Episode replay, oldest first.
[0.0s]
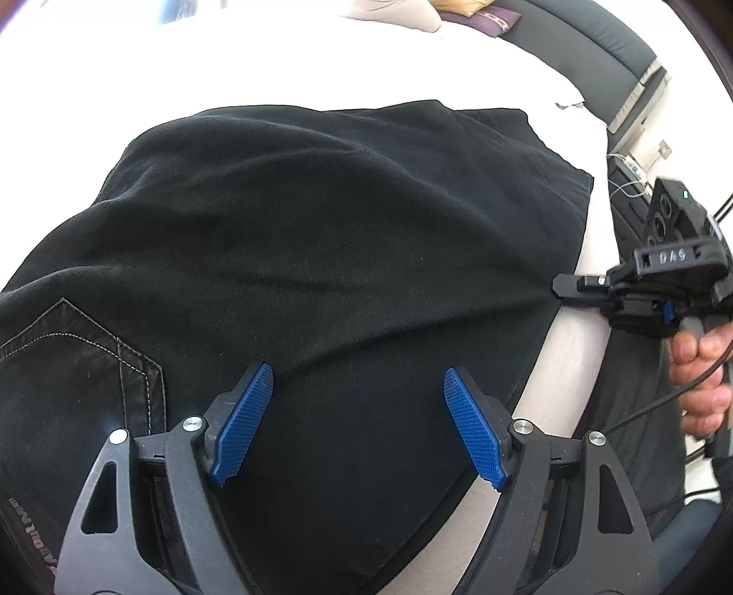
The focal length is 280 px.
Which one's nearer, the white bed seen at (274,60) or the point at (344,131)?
point at (344,131)
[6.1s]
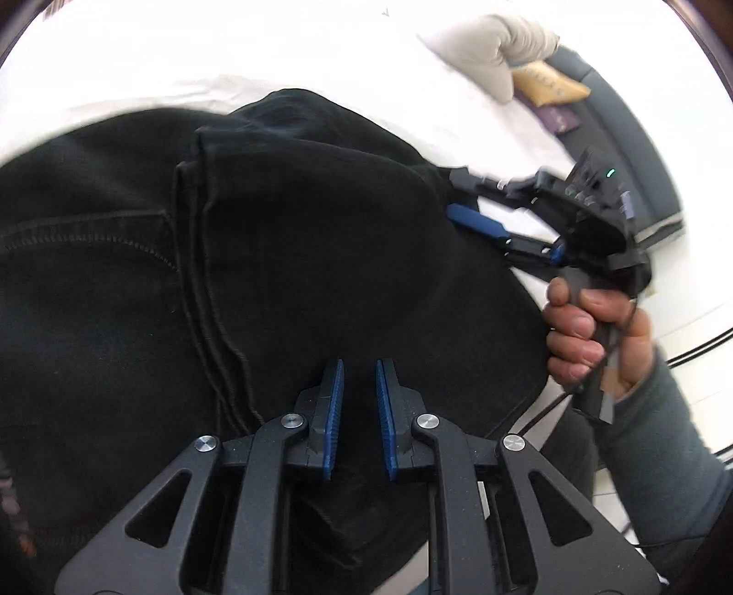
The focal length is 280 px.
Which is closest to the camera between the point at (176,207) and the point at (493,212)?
point at (176,207)
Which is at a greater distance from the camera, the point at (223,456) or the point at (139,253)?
point at (139,253)
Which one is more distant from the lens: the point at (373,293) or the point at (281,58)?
point at (281,58)
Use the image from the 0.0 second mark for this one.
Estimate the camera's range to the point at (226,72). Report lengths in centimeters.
29.6
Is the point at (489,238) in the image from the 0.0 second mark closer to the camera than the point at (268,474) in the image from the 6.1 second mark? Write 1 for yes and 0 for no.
0
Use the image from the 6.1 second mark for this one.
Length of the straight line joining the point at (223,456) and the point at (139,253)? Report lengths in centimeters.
9.6
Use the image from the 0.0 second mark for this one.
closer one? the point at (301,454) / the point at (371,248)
point at (301,454)
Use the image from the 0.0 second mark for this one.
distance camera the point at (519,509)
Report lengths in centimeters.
3.9
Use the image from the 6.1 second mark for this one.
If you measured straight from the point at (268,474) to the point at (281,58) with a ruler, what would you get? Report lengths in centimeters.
41.6
